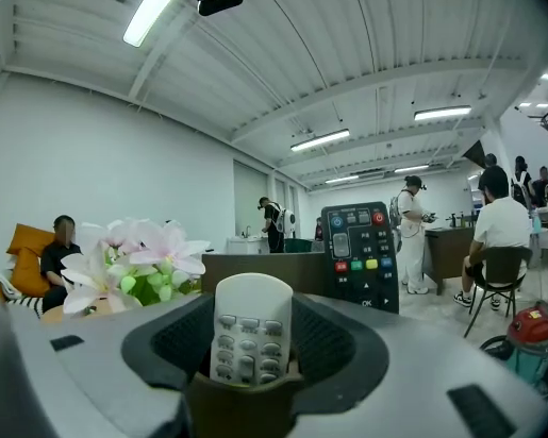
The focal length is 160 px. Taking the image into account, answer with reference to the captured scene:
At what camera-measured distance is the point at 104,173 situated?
125.9cm

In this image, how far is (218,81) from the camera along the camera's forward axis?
167.7 centimetres

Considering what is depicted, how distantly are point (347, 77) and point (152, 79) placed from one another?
8.683ft

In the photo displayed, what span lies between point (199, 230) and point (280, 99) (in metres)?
2.449

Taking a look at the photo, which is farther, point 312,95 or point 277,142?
point 277,142

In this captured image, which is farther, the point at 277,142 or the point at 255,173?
the point at 255,173

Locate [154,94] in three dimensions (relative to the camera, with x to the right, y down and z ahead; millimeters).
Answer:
(-1659, -1825, 1566)

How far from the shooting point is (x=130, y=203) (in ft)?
5.021

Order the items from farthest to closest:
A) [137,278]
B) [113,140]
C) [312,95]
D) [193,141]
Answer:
[193,141]
[312,95]
[113,140]
[137,278]

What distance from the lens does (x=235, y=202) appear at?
3365mm

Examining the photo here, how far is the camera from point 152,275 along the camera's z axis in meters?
0.090

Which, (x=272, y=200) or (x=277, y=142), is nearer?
(x=277, y=142)

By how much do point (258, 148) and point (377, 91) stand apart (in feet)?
8.929

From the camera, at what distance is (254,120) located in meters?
2.642

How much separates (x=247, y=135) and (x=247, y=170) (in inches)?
45.69

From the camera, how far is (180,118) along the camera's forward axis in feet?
6.507

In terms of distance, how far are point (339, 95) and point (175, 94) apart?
7.769 feet

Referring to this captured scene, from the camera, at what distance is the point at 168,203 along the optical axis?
1985 millimetres

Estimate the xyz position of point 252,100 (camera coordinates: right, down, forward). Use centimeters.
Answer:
(-28.6, -186.0, 215.5)

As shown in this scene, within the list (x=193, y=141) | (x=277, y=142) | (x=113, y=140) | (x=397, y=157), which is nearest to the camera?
(x=113, y=140)

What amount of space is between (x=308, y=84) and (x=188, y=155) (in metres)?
2.159

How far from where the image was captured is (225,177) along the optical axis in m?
2.990

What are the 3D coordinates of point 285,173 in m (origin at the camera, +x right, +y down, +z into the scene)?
(0.394, -1.451, 5.089)
